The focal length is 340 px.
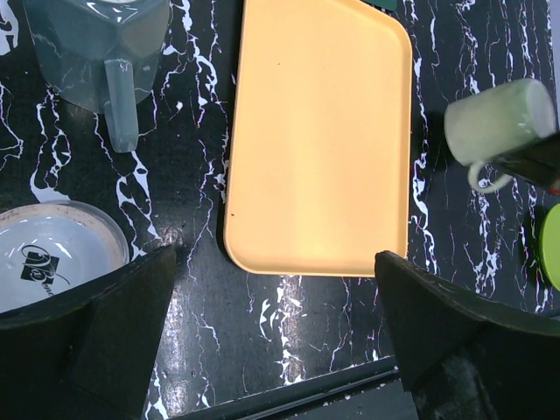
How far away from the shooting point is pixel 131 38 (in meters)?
0.182

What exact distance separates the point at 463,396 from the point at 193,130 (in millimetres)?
270

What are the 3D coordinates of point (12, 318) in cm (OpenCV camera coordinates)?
(-5.7, 2.2, 7.2)

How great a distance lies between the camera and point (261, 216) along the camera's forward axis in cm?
31.6

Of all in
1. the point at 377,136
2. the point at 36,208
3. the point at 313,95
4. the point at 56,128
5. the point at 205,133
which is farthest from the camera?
the point at 377,136

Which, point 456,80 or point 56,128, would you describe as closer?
point 56,128

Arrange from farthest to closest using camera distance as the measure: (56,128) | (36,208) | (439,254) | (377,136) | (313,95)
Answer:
1. (439,254)
2. (377,136)
3. (313,95)
4. (56,128)
5. (36,208)

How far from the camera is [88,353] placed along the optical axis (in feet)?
0.264

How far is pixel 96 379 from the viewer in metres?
0.084

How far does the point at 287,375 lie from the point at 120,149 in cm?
24.7

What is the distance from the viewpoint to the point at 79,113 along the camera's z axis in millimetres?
252

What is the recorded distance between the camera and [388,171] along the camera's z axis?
0.399 metres

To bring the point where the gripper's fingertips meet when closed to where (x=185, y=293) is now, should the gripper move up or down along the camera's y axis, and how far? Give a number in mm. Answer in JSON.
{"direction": "down", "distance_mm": 47}

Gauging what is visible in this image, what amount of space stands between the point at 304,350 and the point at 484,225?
337 millimetres

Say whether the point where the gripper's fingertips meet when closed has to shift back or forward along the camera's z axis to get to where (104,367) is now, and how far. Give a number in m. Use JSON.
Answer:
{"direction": "back", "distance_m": 0.061}

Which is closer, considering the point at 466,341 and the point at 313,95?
the point at 466,341

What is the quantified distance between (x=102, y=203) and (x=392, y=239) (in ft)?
0.987

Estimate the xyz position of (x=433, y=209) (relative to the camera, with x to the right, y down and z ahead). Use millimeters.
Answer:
(197, -5, 439)

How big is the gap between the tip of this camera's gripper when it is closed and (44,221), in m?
0.112

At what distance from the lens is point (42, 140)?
0.786 feet

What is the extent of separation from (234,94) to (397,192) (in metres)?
0.220

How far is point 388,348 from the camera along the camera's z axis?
1.271 feet

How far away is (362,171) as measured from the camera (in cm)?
38.0

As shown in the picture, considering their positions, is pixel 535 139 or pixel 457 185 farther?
pixel 457 185

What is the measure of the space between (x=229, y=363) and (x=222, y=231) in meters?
0.115

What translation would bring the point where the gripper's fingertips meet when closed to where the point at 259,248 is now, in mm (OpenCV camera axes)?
(-18, 13, 164)

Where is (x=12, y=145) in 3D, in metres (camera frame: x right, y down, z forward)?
(-0.184, -0.046, 0.231)
